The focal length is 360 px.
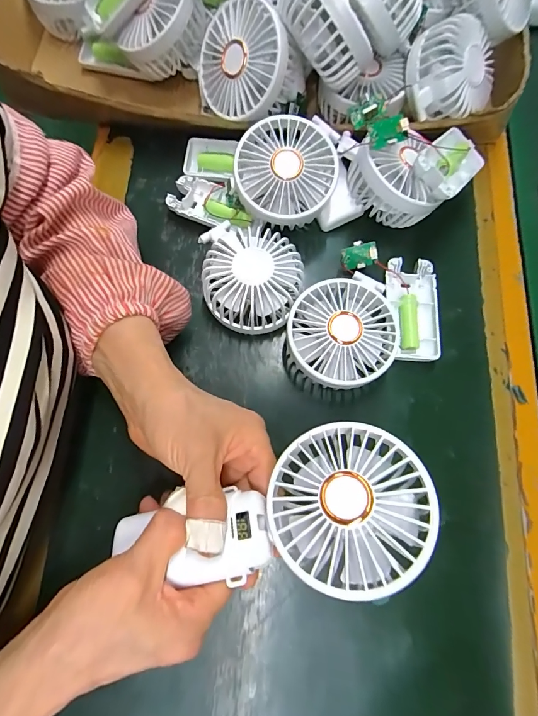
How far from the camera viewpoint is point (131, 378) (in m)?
0.22

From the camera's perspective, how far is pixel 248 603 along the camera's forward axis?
26.4 centimetres

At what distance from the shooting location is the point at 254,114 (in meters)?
0.32

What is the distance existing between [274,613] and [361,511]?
145 mm

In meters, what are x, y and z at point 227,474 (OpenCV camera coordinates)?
(-0.027, 0.075, 0.230)

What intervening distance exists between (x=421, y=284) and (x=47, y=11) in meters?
0.48

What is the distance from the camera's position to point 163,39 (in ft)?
1.05

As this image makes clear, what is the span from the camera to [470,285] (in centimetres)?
33.4

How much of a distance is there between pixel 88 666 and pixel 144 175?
381mm

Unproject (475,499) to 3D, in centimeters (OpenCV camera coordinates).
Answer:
(16.5, 11.3, 28.4)

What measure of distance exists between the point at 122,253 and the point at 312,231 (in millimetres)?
182

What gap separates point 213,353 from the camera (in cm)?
31.4

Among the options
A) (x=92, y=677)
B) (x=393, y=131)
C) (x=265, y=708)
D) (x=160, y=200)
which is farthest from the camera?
(x=160, y=200)

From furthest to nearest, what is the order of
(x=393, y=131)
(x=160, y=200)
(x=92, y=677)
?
(x=160, y=200)
(x=393, y=131)
(x=92, y=677)

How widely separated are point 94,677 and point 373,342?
253 millimetres

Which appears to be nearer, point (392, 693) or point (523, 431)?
point (392, 693)

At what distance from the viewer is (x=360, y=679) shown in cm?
25.4

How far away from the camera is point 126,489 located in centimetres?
28.5

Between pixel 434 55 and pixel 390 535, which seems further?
pixel 434 55

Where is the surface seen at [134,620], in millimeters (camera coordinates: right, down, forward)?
(-63, 123, 167)

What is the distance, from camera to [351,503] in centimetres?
18.3

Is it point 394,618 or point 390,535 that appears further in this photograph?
point 394,618

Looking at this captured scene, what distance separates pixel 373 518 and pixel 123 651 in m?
0.13
